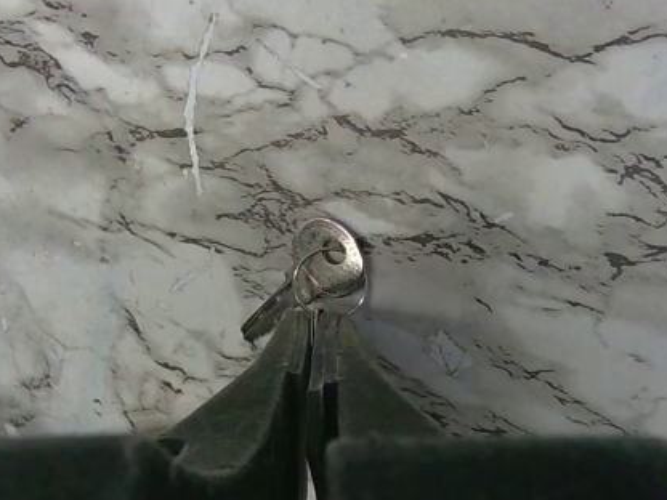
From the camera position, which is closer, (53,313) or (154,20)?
(154,20)

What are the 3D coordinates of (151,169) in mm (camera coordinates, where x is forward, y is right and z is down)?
(162, -47, -21)

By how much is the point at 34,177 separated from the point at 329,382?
0.123 metres

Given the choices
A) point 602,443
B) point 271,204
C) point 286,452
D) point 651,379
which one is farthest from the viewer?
point 271,204

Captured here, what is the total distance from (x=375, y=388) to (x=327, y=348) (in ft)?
0.072

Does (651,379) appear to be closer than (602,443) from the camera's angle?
No

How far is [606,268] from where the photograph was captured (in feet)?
0.418

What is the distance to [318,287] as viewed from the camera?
0.154 metres

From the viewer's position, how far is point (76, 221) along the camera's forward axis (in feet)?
0.583

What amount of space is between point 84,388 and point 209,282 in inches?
2.56

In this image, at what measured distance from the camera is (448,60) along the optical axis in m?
0.127

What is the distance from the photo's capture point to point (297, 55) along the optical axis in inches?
5.45

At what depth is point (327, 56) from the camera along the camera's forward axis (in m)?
0.136

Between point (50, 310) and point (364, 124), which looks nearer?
point (364, 124)

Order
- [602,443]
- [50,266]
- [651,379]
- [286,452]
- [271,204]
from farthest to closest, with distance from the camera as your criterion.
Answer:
[50,266] → [271,204] → [651,379] → [286,452] → [602,443]

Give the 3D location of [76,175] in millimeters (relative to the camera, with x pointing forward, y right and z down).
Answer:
(173, -70, -20)

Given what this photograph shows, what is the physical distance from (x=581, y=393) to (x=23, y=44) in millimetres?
163

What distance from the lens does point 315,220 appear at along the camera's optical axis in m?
0.149

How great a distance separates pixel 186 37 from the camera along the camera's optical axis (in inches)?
5.79

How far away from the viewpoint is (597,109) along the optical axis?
119 mm

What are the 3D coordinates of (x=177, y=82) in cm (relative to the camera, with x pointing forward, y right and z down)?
(15.2, -3.7, -4.0)

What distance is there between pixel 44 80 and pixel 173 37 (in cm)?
4.3

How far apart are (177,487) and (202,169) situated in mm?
127
